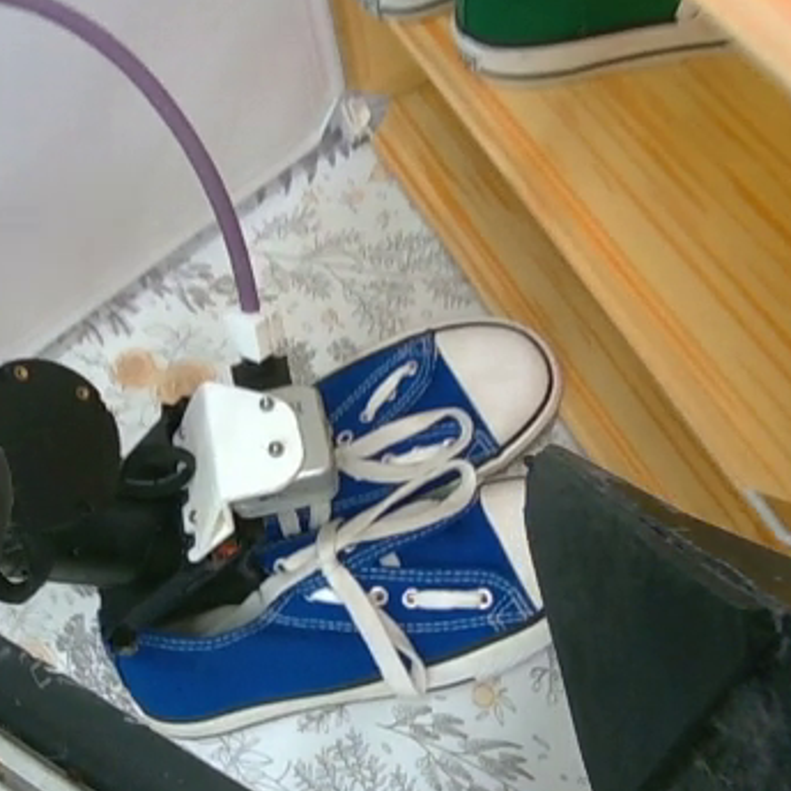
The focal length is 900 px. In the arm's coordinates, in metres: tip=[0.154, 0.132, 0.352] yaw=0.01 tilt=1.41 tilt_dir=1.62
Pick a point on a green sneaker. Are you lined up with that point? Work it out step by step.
Green sneaker: pixel (553, 1)
Spot straight below the gripper: (435, 745)
Error right in the picture ≈ 0.094 m
Error up in the picture ≈ 0.278 m
Picture right, in the arm's axes = (cos(yaw), sin(yaw)) = (cos(0.01), sin(0.01)) = (1.000, 0.010)
Picture up, in the arm's axes = (-sin(yaw), cos(yaw)) = (-0.010, 1.000)
Move = error right × picture right + error up × picture up = 0.094 × (1.000, 0.010) + 0.278 × (-0.010, 1.000) = (0.091, 0.279) m
Goal = tip + move = (0.154, 0.132) + (0.091, 0.279) = (0.245, 0.411) m
Distance to move = √(0.091² + 0.279²) = 0.293 m
Lined up (within 0.02 m)? 0.293 ≥ 0.02, so no
